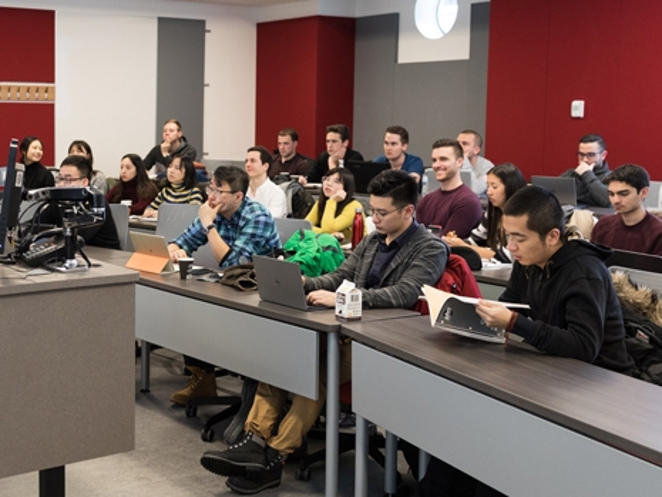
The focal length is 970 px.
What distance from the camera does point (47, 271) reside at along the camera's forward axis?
124 inches

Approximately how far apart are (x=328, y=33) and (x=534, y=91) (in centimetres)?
325

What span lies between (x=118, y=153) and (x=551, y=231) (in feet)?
28.4

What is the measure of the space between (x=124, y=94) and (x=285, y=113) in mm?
2034

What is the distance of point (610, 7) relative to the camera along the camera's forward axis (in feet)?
28.2

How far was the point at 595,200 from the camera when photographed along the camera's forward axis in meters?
7.91

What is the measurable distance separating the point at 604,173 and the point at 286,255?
4515 mm

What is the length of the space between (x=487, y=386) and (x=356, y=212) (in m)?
2.86

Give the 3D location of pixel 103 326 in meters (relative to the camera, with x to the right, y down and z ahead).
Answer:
(-0.74, 0.26, 3.11)

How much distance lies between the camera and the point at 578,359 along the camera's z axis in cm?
326

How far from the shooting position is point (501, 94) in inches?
378

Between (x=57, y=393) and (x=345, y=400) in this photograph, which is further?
(x=345, y=400)

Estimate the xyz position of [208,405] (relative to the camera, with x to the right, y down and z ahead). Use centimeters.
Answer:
(-64, 82, 509)

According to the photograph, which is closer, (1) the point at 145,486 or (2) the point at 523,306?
(2) the point at 523,306

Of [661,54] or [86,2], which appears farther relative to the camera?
[86,2]

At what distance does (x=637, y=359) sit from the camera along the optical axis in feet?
11.1

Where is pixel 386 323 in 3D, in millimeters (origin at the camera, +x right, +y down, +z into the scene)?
(205, 286, 3752)

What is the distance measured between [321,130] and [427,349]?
8582 millimetres

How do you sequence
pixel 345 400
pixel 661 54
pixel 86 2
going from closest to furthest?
pixel 345 400 → pixel 661 54 → pixel 86 2

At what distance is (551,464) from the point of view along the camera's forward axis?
274 centimetres

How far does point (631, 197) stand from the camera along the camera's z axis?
521 centimetres

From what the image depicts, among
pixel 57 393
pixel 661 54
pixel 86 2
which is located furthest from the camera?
pixel 86 2

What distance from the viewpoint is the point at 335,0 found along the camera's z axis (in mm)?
11660
